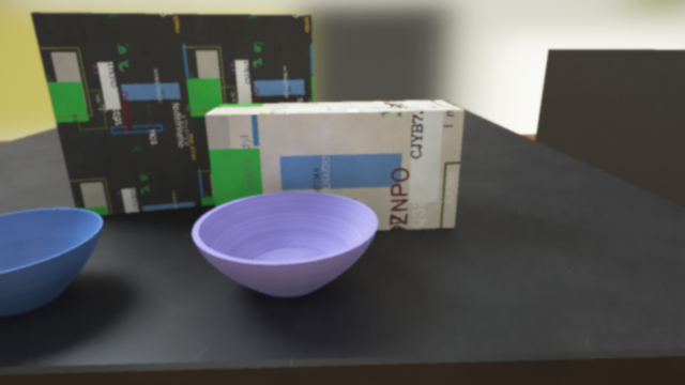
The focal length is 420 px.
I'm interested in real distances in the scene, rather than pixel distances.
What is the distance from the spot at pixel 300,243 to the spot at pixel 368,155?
73 mm
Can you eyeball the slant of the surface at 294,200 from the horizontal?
68 deg
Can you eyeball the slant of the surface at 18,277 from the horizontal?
68 deg
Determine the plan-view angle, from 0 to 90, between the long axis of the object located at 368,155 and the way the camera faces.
86 deg
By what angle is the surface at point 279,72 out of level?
90 deg
